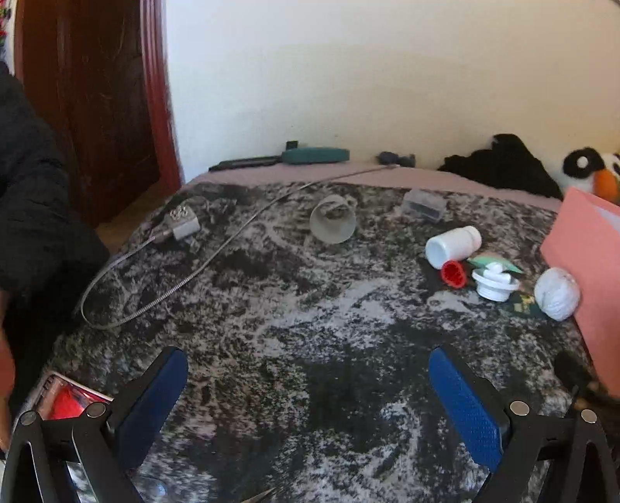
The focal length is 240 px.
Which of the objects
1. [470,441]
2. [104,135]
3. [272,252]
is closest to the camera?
[470,441]

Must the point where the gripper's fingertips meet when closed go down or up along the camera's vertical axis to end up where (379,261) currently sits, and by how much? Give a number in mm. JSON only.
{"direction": "up", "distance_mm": 32}

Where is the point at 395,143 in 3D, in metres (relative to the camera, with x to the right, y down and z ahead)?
(0.232, -0.308, 0.657)

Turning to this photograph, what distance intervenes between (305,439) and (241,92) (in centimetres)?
78.0

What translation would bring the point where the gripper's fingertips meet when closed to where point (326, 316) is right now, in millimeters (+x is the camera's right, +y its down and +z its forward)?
(18, 22, 135)

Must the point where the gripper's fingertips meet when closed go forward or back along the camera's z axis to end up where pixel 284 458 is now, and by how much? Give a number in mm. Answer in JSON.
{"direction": "forward", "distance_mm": 27}

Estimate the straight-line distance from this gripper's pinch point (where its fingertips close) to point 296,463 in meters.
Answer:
0.113

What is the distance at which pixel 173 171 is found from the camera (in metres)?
0.828

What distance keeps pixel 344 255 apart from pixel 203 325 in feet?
0.622

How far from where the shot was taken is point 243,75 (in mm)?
611

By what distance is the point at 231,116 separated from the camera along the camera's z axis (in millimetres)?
688

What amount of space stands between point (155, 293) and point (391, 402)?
0.914 feet

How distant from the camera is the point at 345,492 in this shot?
136mm

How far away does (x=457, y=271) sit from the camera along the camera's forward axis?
0.967 ft

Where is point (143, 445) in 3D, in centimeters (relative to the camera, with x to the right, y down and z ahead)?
(-5.2, 5.9, 6.0)

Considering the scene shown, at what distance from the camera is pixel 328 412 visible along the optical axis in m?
0.188

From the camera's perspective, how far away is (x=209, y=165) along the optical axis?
0.792 metres

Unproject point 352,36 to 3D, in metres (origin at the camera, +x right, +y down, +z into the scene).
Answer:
(0.109, -0.550, 0.505)

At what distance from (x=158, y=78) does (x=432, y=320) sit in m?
0.946

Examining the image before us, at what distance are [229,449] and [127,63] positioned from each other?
1815 mm

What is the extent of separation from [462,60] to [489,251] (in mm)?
525

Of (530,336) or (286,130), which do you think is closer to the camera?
(530,336)

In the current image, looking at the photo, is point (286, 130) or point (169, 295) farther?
point (286, 130)

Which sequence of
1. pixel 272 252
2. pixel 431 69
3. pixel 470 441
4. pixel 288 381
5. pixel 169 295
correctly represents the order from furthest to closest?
pixel 431 69 → pixel 272 252 → pixel 169 295 → pixel 288 381 → pixel 470 441

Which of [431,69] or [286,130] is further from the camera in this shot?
[286,130]

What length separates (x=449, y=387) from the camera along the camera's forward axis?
8.5 centimetres

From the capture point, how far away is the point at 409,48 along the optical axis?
49.4 cm
